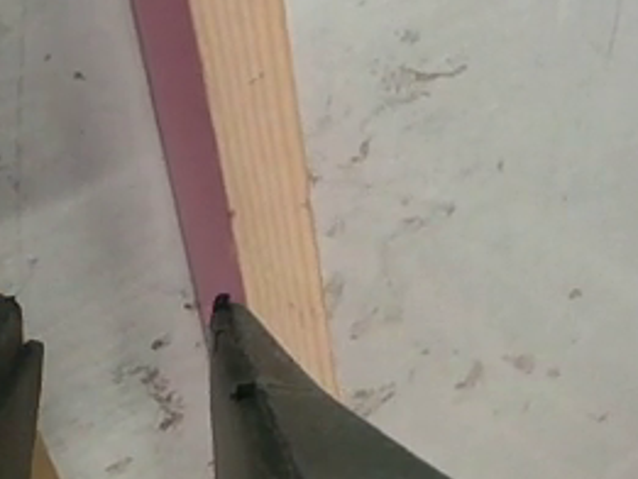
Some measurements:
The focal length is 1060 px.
- lens-to-point <438, 404> distance (centimetres): 25
- point <482, 179> camera range (centimetres): 23
- point <441, 57> camera depth (centimetres): 21
- nearer item, point <519, 277> vs point <279, 262>: point <279, 262>
- viewer distance to point <35, 372> (centimetres): 14
